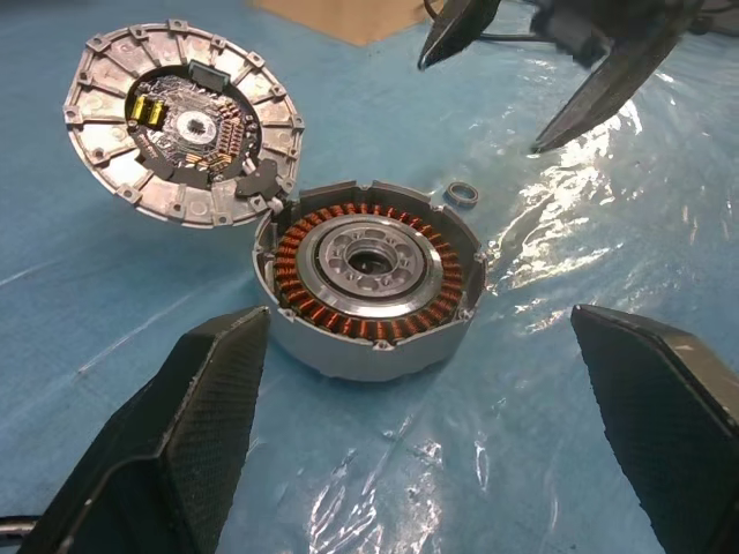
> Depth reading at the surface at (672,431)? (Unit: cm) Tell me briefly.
6.9 centimetres.
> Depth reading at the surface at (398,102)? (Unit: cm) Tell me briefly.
34.8 centimetres or so.
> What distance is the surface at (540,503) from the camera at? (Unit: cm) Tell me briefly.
Estimated at 15.4 centimetres.
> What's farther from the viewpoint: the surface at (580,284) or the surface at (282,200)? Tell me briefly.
The surface at (580,284) is deeper.
